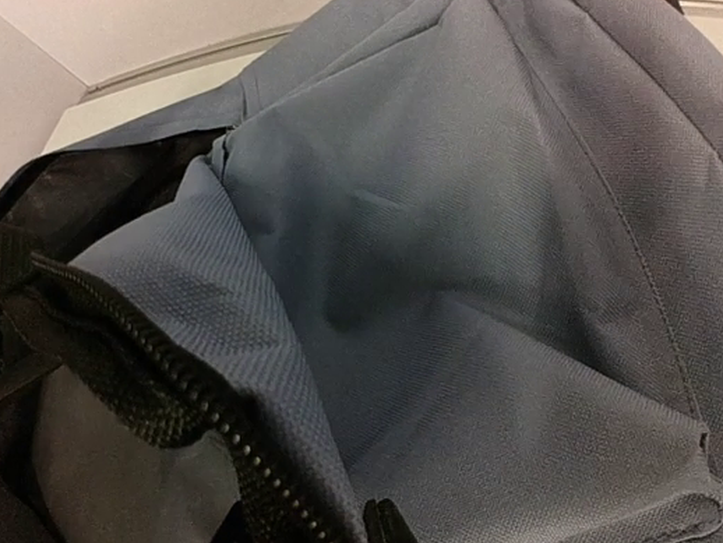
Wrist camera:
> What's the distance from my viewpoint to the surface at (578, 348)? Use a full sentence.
The surface at (578, 348) has a depth from the camera of 14.1 centimeters.
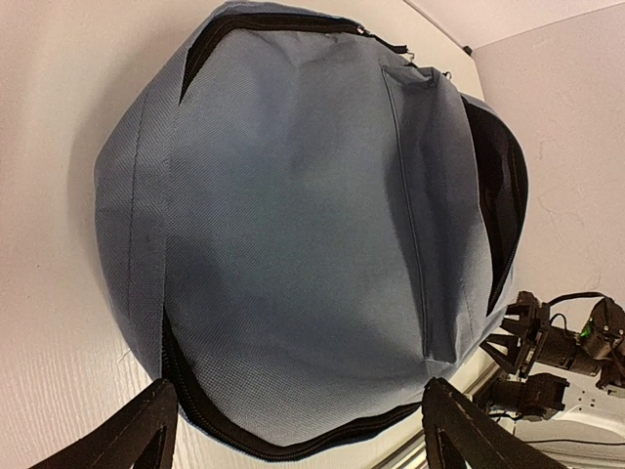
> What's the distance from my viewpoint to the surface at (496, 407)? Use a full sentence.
The surface at (496, 407) has a depth from the camera of 51.1 centimeters.
